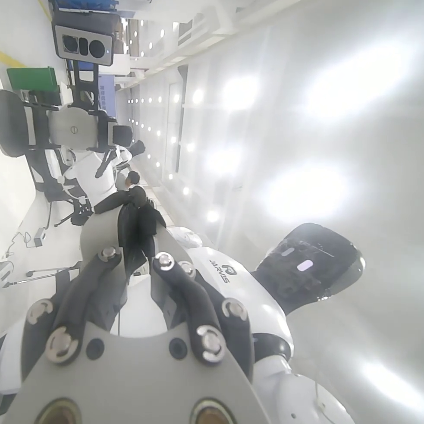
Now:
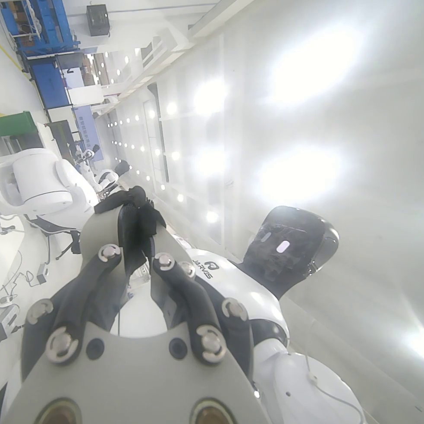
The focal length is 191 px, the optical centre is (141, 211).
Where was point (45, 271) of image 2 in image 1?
[43, 235]
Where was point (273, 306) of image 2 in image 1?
[281, 321]
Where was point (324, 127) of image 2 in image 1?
[350, 149]
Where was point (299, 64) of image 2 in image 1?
[344, 77]
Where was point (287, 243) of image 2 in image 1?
[310, 263]
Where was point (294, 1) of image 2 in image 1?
[358, 5]
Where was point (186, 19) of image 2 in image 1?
[237, 0]
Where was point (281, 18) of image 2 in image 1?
[338, 21]
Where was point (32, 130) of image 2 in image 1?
[54, 89]
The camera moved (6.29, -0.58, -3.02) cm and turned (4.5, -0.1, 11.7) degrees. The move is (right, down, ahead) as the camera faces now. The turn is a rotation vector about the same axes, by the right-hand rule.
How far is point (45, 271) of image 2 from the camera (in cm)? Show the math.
Match in image 1: (43, 235)
Lens distortion: small
With the camera's turn undone = (43, 235) rotated by (-4.5, 0.1, -11.7) degrees = (50, 270)
Shift in x = 50 - 45 = 5 px, too small to triangulate
Depth ~ 245.4 cm
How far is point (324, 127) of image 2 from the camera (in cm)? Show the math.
Match in image 1: (350, 149)
Lens distortion: small
With the camera's turn undone = (350, 149) rotated by (-4.5, 0.1, -11.7) degrees = (329, 125)
Shift in x = 329 - 324 = 5 px, too small to triangulate
Depth ~ 320.3 cm
